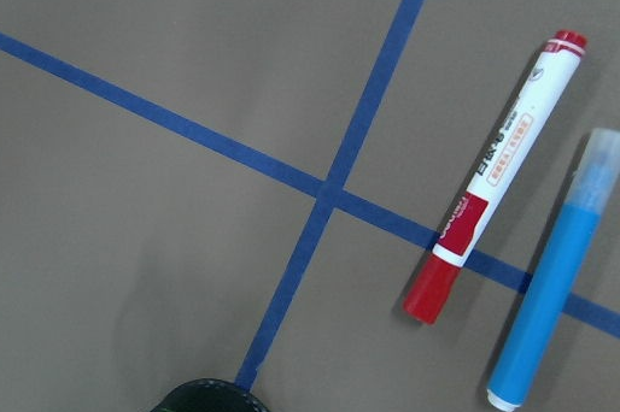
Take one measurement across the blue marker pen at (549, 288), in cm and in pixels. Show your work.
Physical span: about 13.3 cm
Edges: (500, 409), (614, 130)
Span in the image = sqrt((614 - 500)^2 + (409 - 130)^2) = 301 px
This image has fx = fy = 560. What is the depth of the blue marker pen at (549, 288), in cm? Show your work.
Depth = focal length * physical span / span in the image = 560 * 13.3 / 301 = 24.7 cm
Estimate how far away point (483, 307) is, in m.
0.264
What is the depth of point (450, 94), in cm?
26.5
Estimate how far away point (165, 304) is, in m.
0.320
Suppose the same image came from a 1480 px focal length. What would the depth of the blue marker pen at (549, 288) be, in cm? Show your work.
Depth = focal length * physical span / span in the image = 1480 * 13.3 / 301 = 65.4 cm
